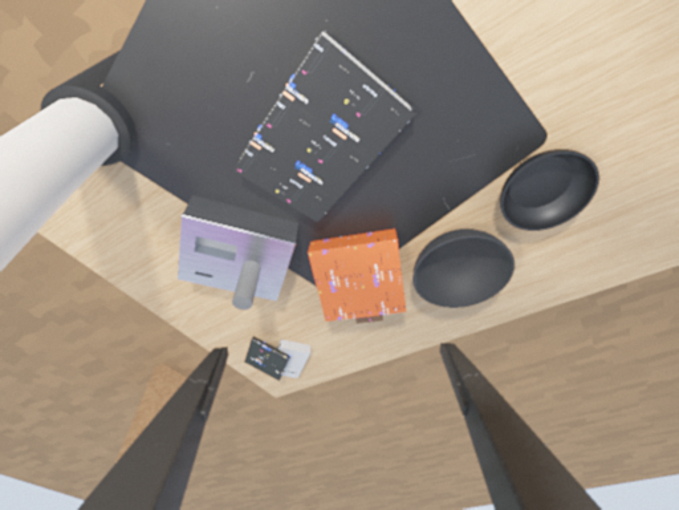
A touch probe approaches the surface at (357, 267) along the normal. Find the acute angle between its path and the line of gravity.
About 14°
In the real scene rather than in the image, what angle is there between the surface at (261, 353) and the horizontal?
About 19°
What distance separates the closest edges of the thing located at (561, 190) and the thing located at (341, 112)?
About 13.7 cm
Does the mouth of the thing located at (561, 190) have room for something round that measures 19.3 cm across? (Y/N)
N
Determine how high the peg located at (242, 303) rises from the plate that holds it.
About 6.4 cm
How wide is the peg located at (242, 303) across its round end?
About 2.5 cm
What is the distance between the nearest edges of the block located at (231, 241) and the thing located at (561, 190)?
About 25.6 cm
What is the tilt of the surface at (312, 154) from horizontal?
About 0°
